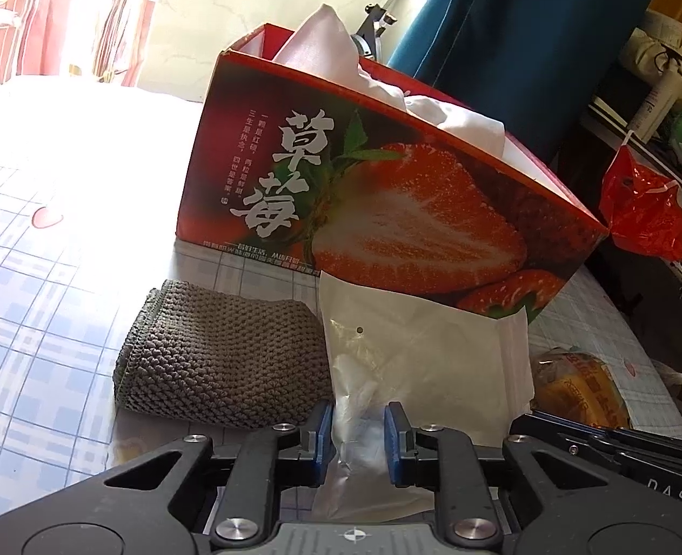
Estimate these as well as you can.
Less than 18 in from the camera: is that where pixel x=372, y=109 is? Yes.
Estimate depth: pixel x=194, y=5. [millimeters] 1493 mm.
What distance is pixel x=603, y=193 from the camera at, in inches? 18.7 in.
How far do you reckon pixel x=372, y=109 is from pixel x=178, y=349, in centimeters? 15.8 cm.
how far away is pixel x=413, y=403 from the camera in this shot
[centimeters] 16.1 cm.
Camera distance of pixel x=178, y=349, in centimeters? 15.9 cm.
